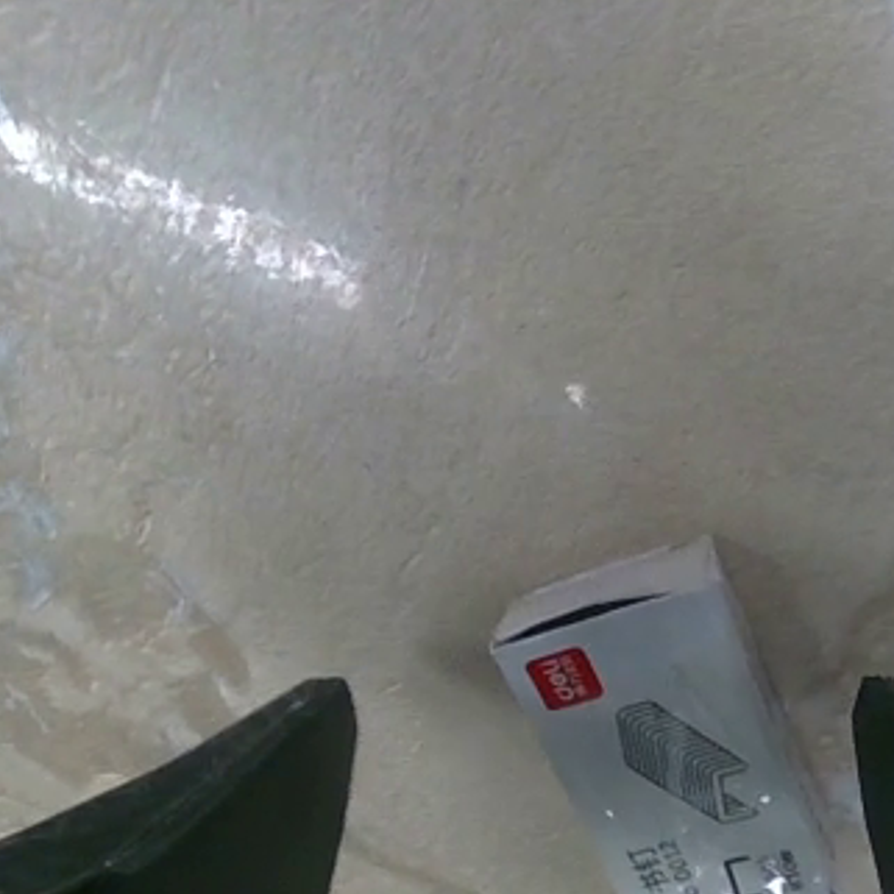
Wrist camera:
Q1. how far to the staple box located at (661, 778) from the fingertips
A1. 1.3 cm

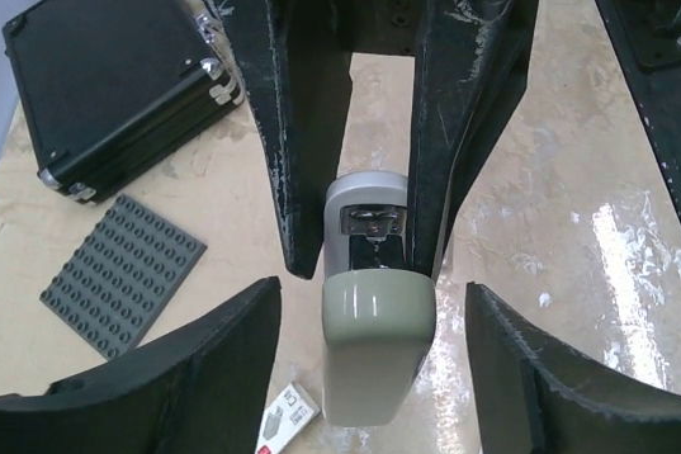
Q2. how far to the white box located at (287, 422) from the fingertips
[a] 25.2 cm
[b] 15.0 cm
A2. [a] 25.2 cm

